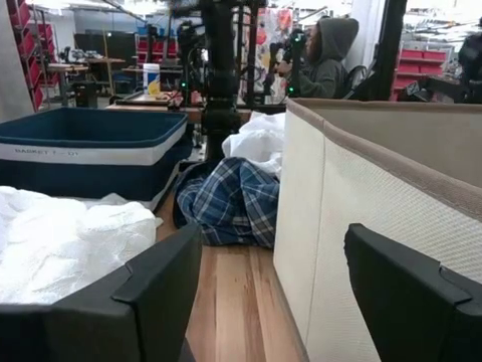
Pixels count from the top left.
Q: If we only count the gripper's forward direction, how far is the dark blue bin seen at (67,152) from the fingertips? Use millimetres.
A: 339 millimetres
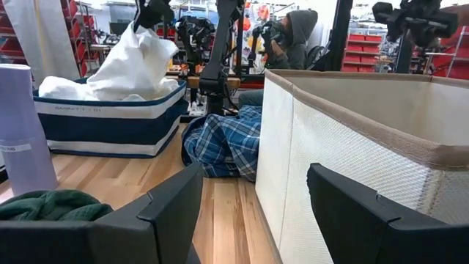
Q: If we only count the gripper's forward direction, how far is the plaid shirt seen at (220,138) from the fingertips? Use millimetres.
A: 311 millimetres
